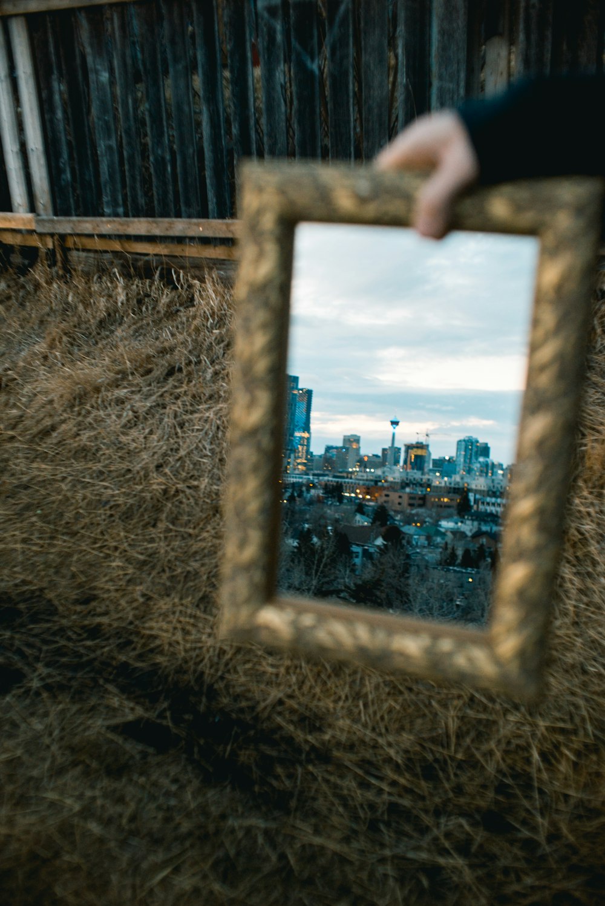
What depth would a depth sensor at the camera report for the vertical wood plank at pixel (129, 111) (meters)? Roughly is fine. Return JSON.
Answer:
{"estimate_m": 3.5}
What depth would a depth sensor at the camera report for the surface at (50, 698) (meters)? Roughly is fine. Return JSON.
Answer:
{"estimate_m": 2.1}
What depth would a depth sensor at the camera report for the horizontal wood beam at pixel (140, 227) (meters)? Roughly is fine. Return JSON.
Answer:
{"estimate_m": 3.6}
What depth would a depth sensor at the camera report for the surface at (287, 12) (meters)? Roughly is fine. Return JSON.
Answer:
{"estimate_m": 3.1}
What depth would a depth sensor at the camera report for the surface at (599, 22) (meters)? Roughly is fine. Return JSON.
Answer:
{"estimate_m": 2.8}
What depth would a depth sensor at the camera report for the surface at (58, 712) (meters)? Roughly is fine. Return JSON.
Answer:
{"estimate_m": 2.1}
